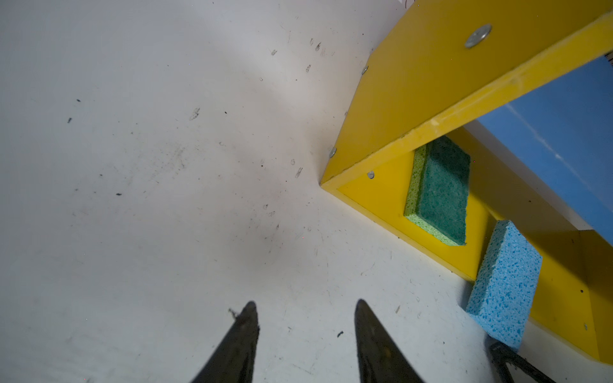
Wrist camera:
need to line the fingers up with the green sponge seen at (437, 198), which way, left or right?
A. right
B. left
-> A
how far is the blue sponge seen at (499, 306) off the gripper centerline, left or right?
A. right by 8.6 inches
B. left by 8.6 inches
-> A
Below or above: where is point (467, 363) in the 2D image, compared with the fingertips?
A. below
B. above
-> A
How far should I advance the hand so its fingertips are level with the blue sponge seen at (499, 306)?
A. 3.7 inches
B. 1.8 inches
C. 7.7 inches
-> A
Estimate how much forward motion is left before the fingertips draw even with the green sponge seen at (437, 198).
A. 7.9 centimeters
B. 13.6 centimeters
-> B
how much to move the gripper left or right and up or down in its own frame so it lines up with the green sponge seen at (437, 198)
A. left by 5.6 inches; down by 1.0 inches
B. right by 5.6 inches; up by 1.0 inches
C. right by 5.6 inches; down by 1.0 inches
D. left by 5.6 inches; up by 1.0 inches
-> C
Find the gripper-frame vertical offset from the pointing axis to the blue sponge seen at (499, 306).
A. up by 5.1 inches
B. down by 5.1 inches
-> B
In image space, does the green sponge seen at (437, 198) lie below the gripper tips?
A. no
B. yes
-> A
